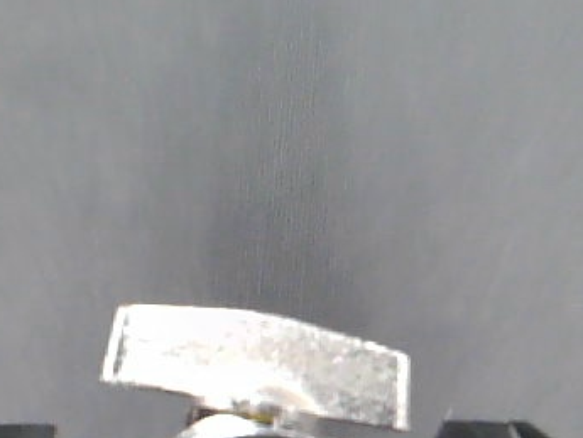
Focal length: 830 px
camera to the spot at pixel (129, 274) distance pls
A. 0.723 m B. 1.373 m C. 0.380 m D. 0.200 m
C
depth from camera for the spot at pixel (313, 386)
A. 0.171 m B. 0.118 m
B
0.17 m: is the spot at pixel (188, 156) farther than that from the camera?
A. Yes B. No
A
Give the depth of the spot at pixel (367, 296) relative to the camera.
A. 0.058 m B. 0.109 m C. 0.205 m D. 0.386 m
D
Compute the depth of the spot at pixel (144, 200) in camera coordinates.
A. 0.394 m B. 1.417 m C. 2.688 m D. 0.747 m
A
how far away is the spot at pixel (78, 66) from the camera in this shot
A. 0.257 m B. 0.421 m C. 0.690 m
B
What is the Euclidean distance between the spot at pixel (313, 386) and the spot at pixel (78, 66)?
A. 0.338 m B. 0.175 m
A
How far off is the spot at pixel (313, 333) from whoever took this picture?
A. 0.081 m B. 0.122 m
B
